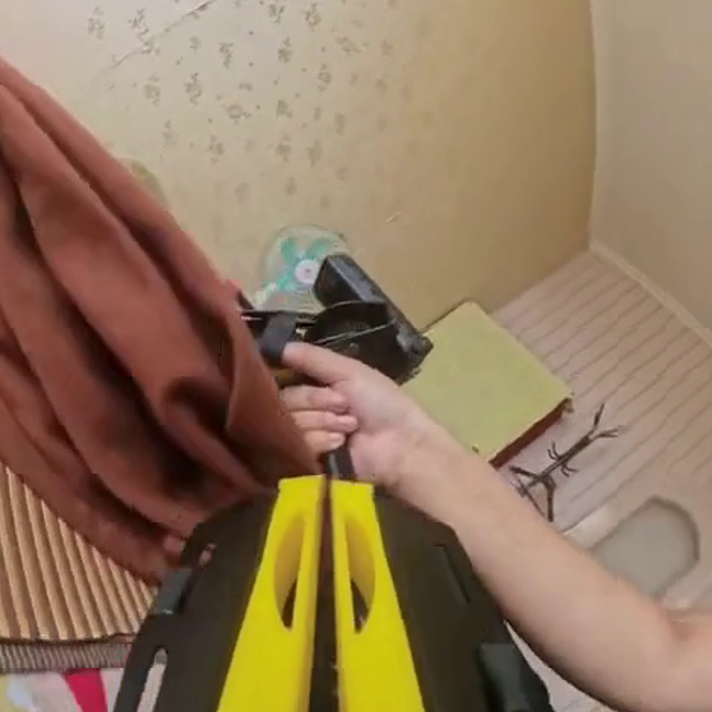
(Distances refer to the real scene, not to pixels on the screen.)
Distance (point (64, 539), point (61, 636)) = 0.06 m
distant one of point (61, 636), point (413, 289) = point (413, 289)
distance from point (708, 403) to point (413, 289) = 2.44 m
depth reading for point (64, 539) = 0.18 m
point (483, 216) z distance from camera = 2.78 m
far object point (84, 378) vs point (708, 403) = point (708, 403)
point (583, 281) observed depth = 3.55 m
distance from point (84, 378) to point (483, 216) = 2.91 m
